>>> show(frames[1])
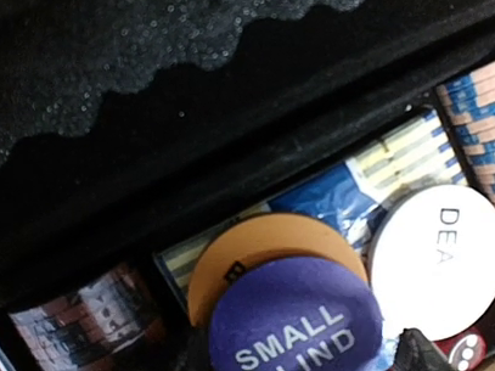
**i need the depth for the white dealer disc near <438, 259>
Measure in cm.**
11.1

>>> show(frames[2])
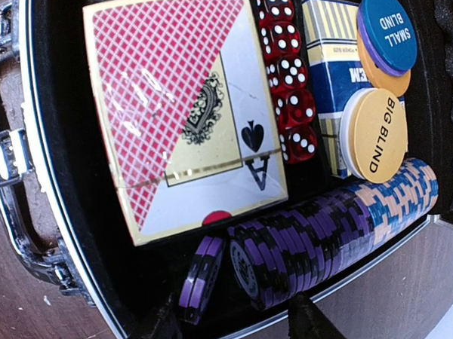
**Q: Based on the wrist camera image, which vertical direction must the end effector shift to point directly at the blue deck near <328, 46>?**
up

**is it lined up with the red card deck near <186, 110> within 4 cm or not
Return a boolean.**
False

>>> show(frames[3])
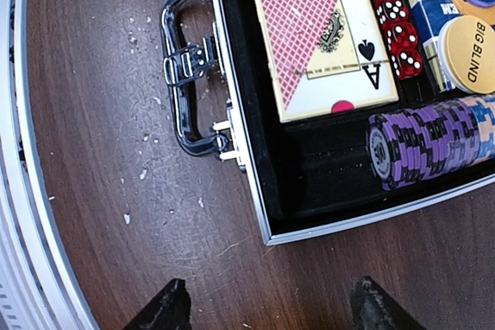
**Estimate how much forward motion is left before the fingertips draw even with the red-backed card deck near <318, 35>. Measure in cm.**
9.1

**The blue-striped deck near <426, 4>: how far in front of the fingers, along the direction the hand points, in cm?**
10.1

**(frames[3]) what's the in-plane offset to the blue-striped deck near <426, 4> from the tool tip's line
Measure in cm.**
9.3 to the right, then 10.1 up

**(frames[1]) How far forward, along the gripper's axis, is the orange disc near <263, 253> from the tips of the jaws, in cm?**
1.5

